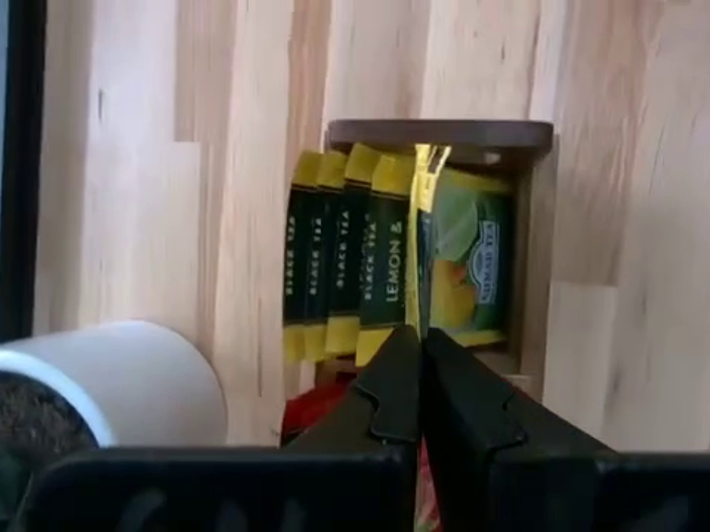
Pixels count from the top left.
1. Give me the range from the camera to the spot at x=582, y=43. (in cm)
19.3 centimetres
2. What is the Euclidean distance between the spot at x=105, y=104 and the spot at x=2, y=161 (cm)?
5.3 centimetres
3. Next: the spot at x=73, y=136 or the spot at x=485, y=439, which is closer to the camera?
the spot at x=485, y=439
